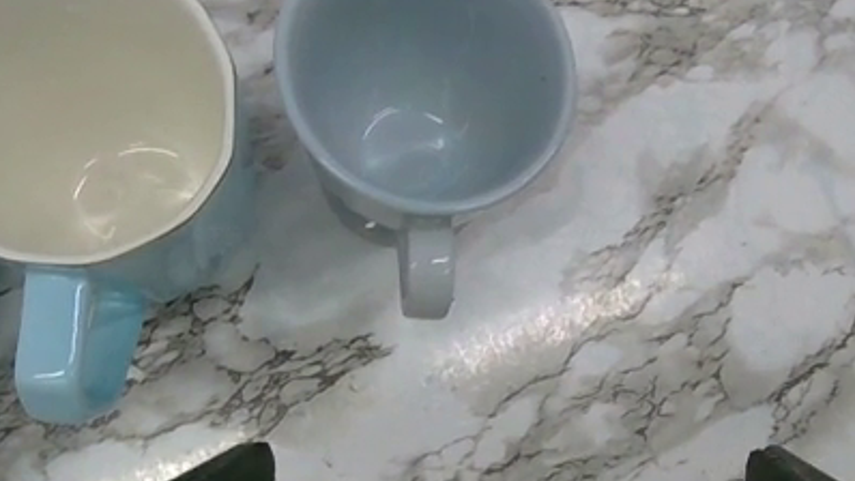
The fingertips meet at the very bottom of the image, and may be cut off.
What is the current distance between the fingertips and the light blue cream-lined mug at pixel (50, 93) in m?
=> Around 0.185 m to the light blue cream-lined mug at pixel (50, 93).
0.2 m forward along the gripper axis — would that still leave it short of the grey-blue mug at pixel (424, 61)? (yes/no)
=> No
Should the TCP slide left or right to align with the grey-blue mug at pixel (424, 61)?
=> Going by the photo, left.
